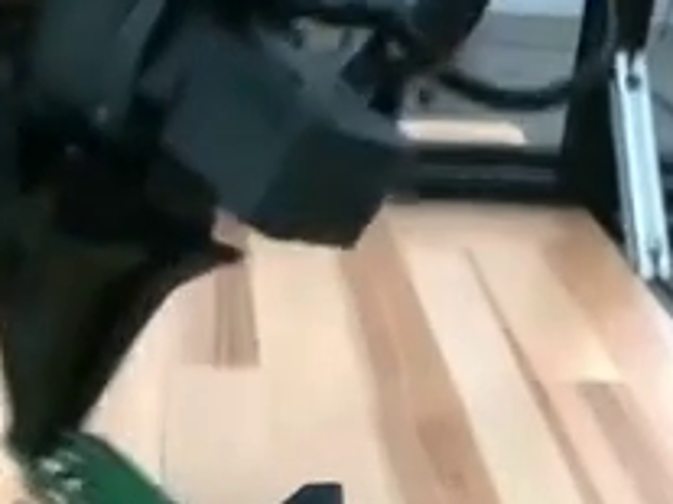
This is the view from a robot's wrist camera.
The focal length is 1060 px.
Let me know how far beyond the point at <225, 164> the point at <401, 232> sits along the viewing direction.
15.5 inches

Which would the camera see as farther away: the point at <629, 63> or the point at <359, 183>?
The point at <629, 63>

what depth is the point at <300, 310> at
21.9 inches

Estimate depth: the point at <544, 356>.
20.8 inches

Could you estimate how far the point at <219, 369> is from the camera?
19.5 inches

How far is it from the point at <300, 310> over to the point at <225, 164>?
11.7 inches

